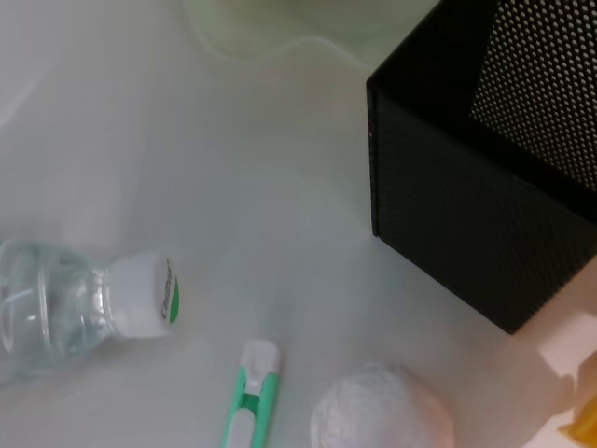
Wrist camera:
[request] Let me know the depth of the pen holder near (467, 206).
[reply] 0.167m
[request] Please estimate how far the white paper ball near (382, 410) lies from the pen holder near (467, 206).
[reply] 0.096m
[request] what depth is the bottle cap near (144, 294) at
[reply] 0.244m
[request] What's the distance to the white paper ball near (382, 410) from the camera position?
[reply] 0.221m
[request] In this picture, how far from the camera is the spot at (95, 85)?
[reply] 0.299m
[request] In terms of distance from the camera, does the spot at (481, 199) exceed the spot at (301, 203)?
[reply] no
